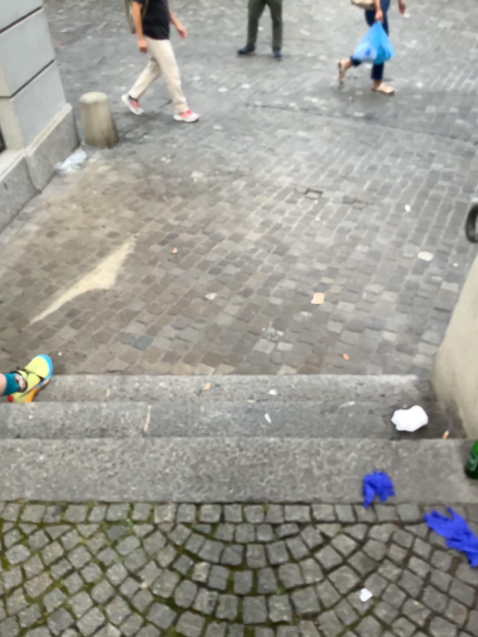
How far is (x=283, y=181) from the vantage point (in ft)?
14.4

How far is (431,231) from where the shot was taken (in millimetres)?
3717

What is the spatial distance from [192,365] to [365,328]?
99 cm

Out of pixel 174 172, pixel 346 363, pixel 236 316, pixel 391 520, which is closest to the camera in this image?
pixel 391 520

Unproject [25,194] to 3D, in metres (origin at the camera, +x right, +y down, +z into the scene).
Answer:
(-1.67, -0.92, 4.09)

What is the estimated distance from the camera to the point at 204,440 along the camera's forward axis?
185 cm

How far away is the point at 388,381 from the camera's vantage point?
2.43m

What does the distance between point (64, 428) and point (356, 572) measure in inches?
46.3

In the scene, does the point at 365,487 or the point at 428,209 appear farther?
the point at 428,209

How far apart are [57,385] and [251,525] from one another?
1.30 metres

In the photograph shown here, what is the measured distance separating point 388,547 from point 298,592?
0.95 feet

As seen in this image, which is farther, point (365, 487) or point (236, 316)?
point (236, 316)

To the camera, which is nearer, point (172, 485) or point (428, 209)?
point (172, 485)

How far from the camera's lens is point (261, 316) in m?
3.00

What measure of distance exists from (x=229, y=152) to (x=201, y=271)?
2.00m

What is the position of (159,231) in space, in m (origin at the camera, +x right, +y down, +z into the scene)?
(-0.57, -0.58, 3.78)

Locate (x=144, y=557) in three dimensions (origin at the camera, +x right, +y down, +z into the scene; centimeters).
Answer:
(-27, 70, 148)

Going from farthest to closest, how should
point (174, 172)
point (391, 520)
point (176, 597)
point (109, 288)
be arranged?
1. point (174, 172)
2. point (109, 288)
3. point (391, 520)
4. point (176, 597)

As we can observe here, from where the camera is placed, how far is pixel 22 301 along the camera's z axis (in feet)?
10.3

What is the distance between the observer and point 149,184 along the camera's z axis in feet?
14.5

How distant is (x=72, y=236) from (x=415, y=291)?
2.37 meters

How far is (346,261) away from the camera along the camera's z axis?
3443 mm

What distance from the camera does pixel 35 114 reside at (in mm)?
4219
